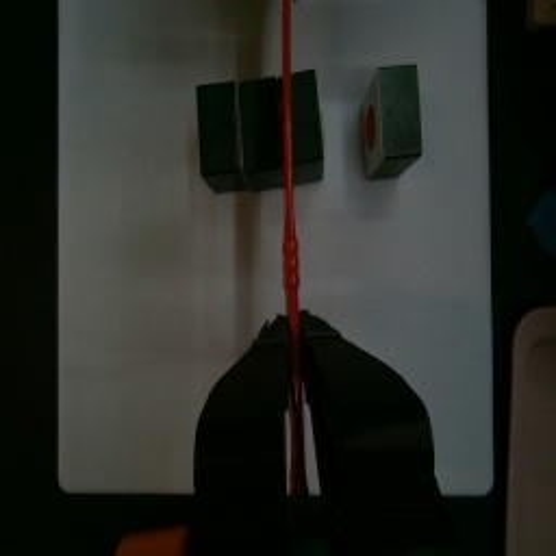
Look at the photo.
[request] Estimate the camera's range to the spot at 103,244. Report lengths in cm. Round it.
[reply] around 22 centimetres
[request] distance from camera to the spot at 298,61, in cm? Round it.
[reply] around 21 centimetres
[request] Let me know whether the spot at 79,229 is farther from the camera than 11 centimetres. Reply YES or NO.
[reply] YES
